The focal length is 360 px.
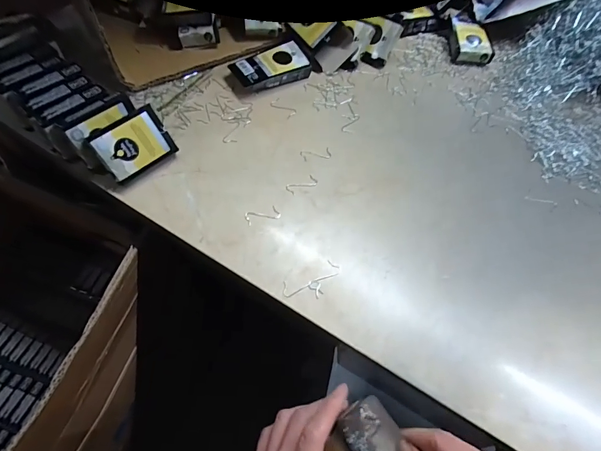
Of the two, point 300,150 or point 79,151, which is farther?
point 300,150

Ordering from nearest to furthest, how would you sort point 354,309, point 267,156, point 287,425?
point 287,425 → point 354,309 → point 267,156

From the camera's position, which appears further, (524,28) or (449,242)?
(524,28)

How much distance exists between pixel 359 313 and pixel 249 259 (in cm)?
11.6

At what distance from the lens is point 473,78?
51.8 cm

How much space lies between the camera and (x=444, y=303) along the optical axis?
34.7 cm

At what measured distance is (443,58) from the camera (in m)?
0.54

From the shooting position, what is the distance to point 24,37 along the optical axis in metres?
0.41

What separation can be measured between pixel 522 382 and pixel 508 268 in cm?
11.2

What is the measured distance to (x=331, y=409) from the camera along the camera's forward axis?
0.898 ft

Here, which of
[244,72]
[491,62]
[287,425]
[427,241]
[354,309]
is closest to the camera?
[287,425]

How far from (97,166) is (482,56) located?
52.7 centimetres

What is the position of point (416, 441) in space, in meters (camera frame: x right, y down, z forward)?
(0.087, 0.162, 0.271)

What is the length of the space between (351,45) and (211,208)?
11.86 inches

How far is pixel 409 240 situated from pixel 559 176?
0.721ft

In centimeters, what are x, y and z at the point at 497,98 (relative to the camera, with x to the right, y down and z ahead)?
(27.1, -17.4, 49.9)

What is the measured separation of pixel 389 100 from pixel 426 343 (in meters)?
0.32

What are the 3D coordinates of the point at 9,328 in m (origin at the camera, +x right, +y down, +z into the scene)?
(-0.496, 0.175, 0.619)

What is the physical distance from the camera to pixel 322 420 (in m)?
0.27

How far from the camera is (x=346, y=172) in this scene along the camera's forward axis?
1.369 feet

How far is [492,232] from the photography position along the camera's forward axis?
0.39 metres

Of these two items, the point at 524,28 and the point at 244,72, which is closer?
the point at 244,72

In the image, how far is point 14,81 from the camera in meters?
0.37
